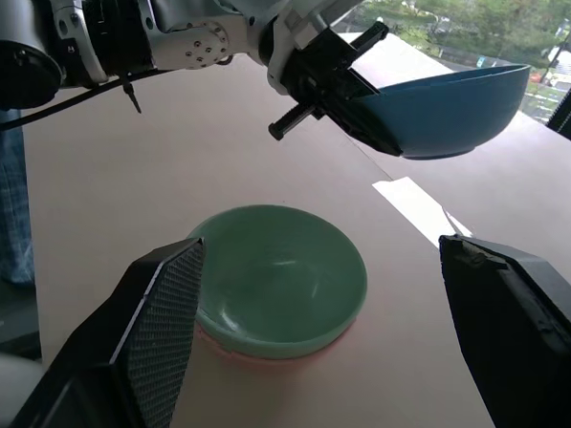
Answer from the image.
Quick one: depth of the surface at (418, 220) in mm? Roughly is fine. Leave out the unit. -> 432
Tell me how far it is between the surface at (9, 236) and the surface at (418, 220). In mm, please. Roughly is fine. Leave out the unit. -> 947
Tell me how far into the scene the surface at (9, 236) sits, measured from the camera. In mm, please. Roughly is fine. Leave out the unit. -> 904
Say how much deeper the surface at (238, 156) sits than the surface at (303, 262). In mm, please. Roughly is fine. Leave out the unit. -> 148
